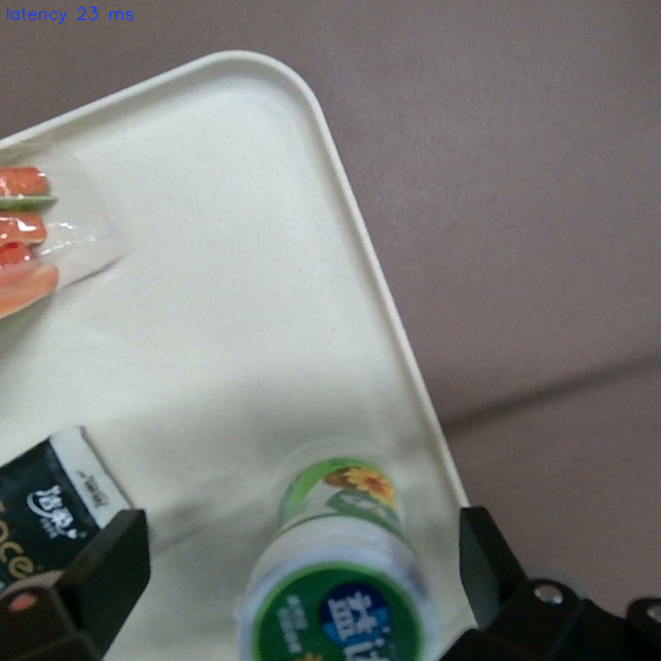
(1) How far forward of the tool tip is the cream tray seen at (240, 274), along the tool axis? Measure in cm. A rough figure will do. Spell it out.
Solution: Seven centimetres.
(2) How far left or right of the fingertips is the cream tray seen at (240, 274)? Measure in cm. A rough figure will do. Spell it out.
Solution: Left: three centimetres.
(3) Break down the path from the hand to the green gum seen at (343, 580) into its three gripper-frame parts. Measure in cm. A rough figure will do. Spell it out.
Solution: Right: one centimetre, then down: one centimetre, then back: two centimetres.
